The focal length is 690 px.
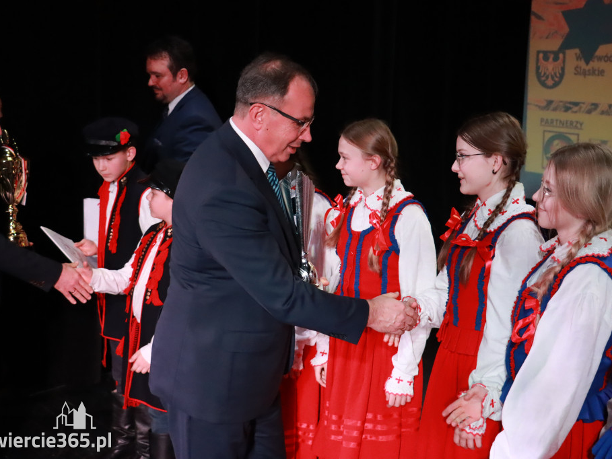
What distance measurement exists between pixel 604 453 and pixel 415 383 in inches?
38.8

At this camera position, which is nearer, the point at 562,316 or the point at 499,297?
the point at 562,316

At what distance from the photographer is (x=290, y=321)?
197 cm

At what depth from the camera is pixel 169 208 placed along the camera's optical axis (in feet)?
8.97

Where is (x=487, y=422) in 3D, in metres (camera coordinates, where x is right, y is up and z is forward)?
(0.58, -0.62, 2.21)

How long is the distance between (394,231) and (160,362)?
100 centimetres

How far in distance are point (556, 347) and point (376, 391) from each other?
1.11m

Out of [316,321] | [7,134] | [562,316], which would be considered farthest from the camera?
[7,134]

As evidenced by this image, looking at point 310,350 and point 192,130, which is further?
point 192,130

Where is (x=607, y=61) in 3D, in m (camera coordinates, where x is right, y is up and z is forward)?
(1.78, 0.99, 4.06)

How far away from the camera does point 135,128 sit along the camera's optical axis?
11.7 ft

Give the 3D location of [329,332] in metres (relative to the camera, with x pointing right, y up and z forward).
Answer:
(0.07, -0.31, 2.05)

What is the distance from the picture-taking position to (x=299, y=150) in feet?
10.8

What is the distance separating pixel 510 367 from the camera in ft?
6.41

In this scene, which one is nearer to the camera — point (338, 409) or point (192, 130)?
point (338, 409)

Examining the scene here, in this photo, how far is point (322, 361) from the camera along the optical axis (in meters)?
2.67

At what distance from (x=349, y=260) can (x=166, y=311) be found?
2.81ft

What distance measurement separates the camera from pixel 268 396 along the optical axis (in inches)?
81.9

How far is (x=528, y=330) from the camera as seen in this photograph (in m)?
1.84

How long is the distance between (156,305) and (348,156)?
0.97m

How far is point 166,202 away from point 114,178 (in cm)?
91

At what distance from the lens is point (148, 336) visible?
279 cm

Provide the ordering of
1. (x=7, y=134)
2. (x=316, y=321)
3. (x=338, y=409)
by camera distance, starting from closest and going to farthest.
(x=316, y=321) → (x=338, y=409) → (x=7, y=134)
